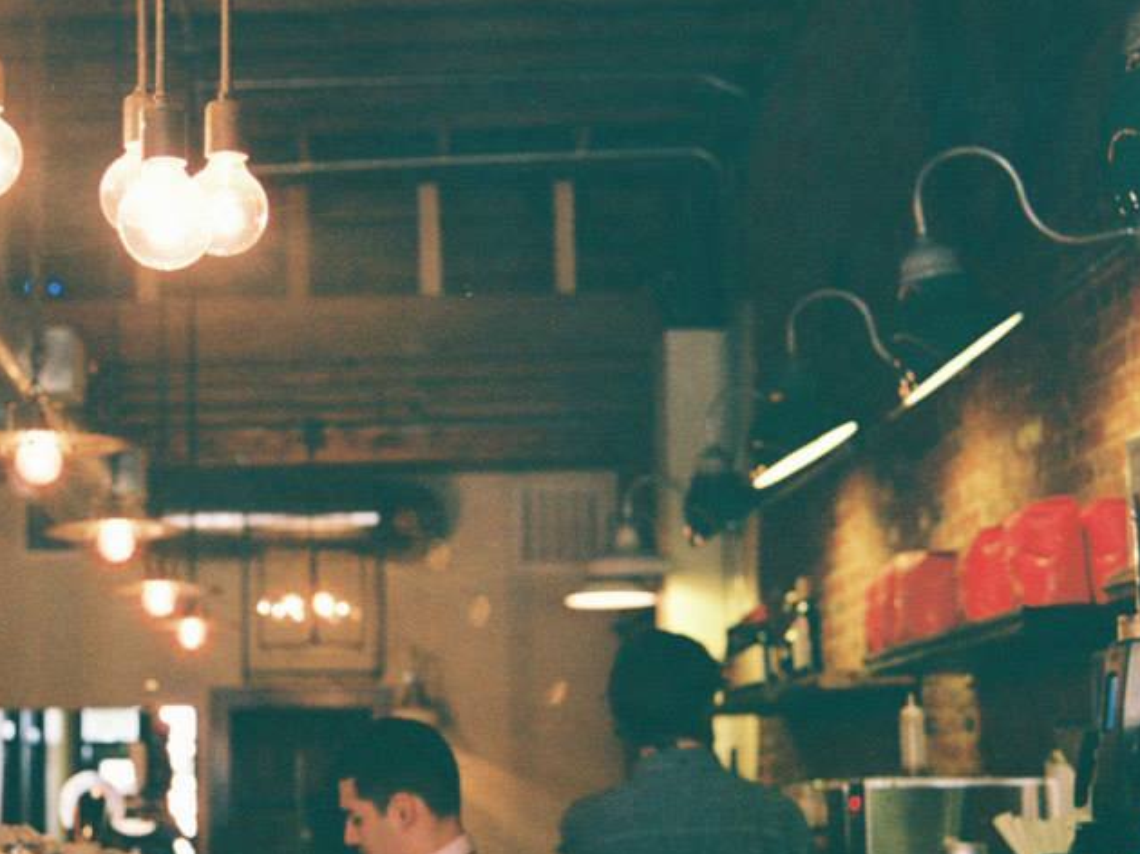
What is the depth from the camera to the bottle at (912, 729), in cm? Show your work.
Edge pixels: (911, 692), (916, 775)
Real size across the view ≈ 22.1 cm
Size in pixels = √((916 - 911)² + (775 - 692)²) = 83 px
Focal length ≈ 1950 px
Depth = focal length × real size / size in pixels = 1950 × 22.1 / 83 = 519.2 cm
